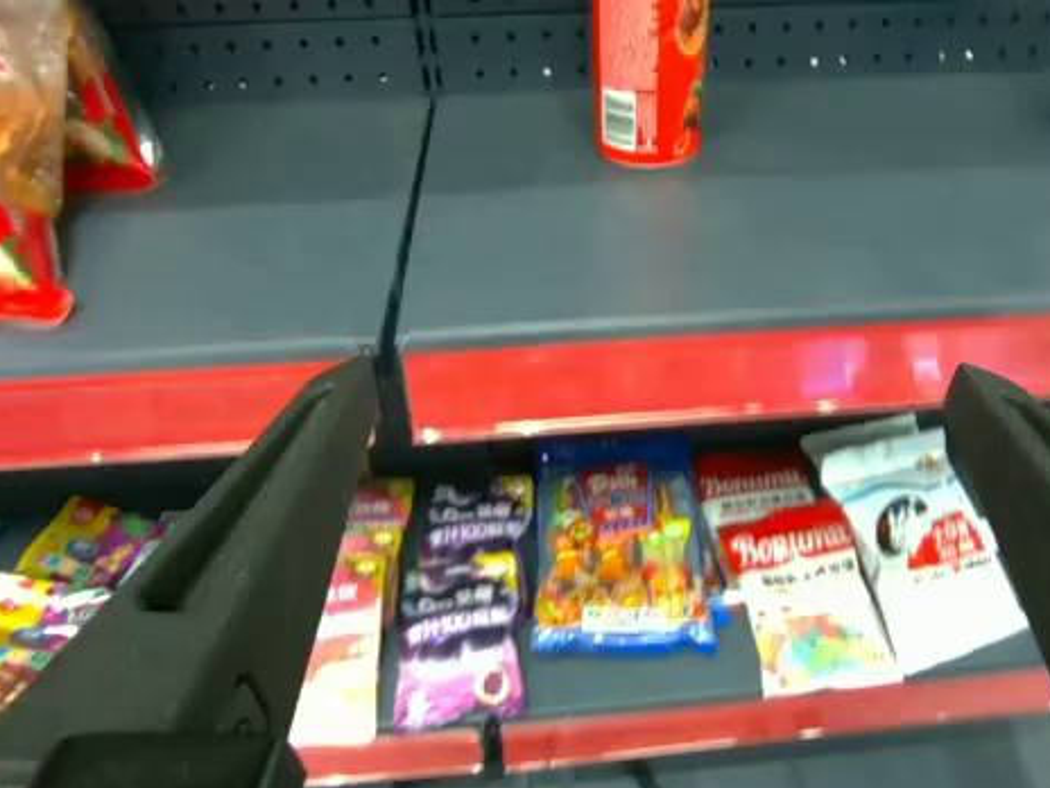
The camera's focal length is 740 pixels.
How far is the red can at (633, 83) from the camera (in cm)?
43.9
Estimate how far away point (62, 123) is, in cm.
40.2
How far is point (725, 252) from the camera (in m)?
0.39
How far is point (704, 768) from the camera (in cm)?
98.3
